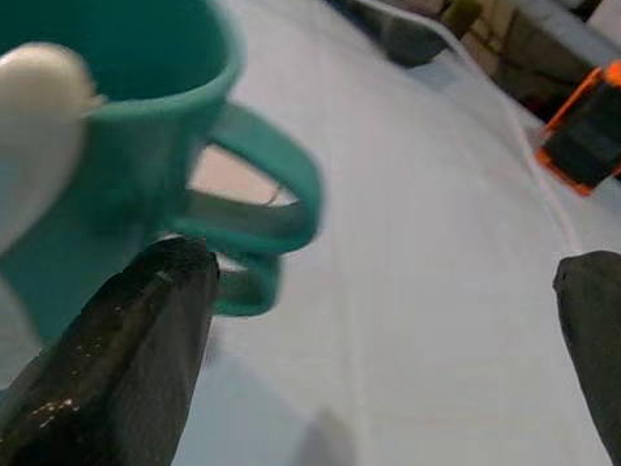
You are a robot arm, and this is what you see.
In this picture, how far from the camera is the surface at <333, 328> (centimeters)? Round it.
20 cm
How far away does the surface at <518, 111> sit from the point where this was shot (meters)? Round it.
0.48 m
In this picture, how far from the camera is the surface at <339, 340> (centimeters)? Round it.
20 cm
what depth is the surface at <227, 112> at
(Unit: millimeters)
100 mm
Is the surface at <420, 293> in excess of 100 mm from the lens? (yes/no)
yes
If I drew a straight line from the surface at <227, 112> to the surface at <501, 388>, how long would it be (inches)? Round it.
7 in
